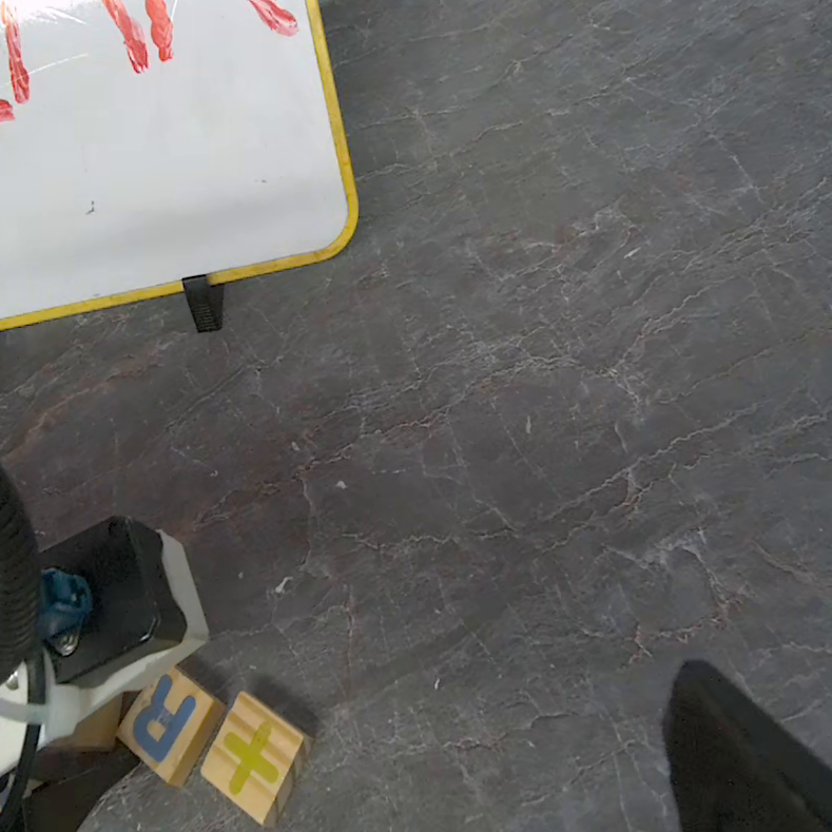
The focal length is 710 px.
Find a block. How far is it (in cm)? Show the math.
Pixel: (256, 752)
Edge pixels: (216, 740), (294, 780)
Span in pixels = sqrt((294 - 216)^2 + (780 - 740)^2) = 88 px
Real span ≈ 3.2 cm
Depth = focal length * real span / span in pixels = 710 * 3.2 / 88 = 25.8 cm
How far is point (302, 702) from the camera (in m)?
0.28
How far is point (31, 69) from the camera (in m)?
0.35
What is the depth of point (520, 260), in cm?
36.6
